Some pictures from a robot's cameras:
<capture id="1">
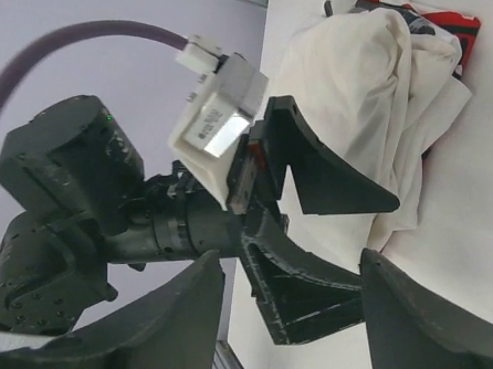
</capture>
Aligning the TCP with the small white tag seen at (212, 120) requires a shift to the left.
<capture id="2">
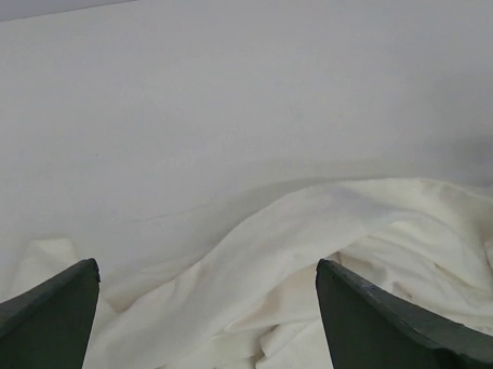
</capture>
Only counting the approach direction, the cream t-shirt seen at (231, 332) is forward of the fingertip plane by 0.055 m.
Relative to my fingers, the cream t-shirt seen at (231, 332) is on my right.
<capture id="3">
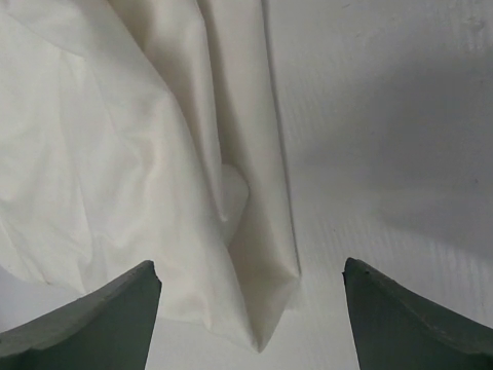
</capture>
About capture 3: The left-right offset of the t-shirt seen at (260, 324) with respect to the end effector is 0.004 m right.
